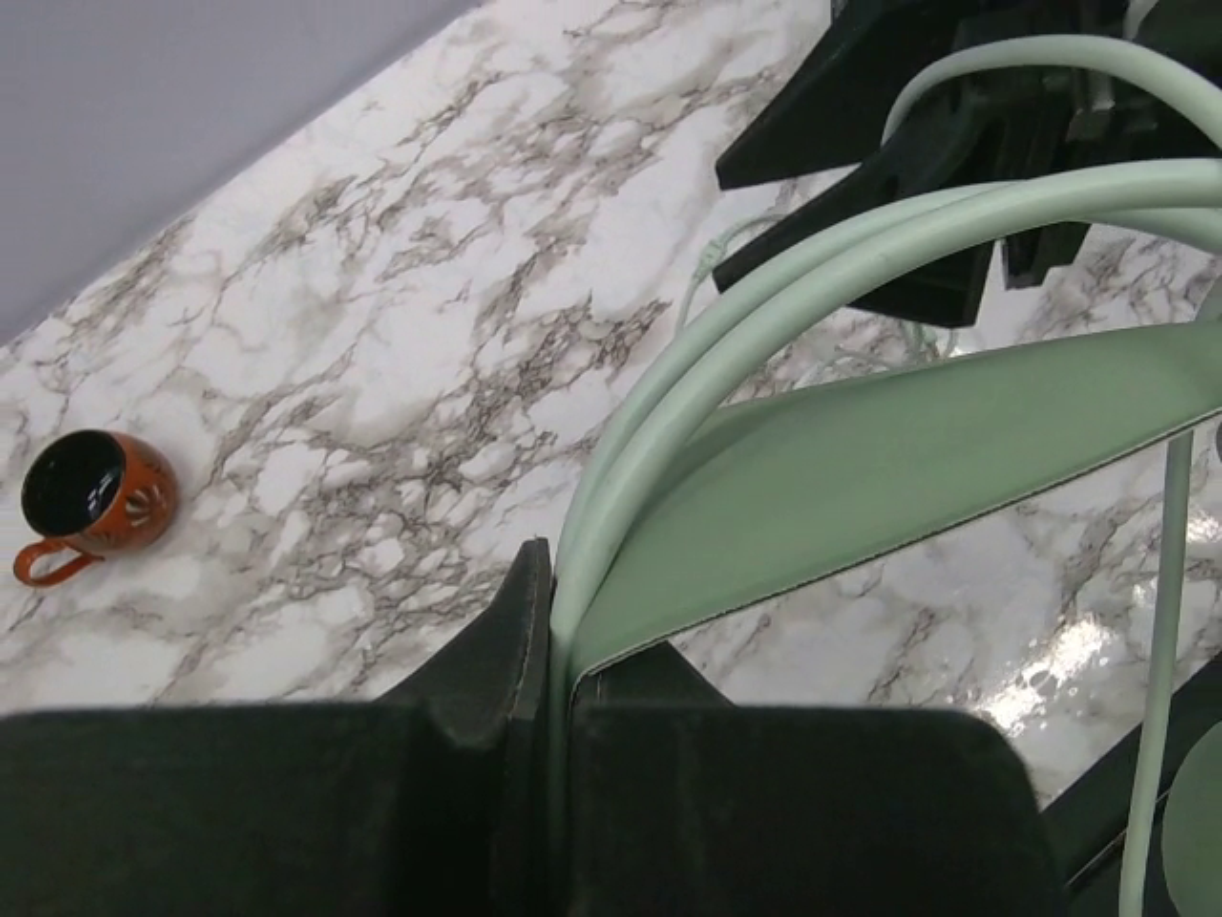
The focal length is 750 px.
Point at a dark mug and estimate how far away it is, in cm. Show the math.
Location: (100, 491)
Opposite edges: (57, 439), (107, 555)
Span in pixels = sqrt((107 - 57)**2 + (555 - 439)**2) = 126 px
True span ~ 8.3 cm
Distance = focal length * true span / span in pixels = 750 * 8.3 / 126 = 49.4 cm
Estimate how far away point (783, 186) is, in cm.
53.5
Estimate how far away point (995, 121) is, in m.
0.150
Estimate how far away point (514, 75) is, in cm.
59.6
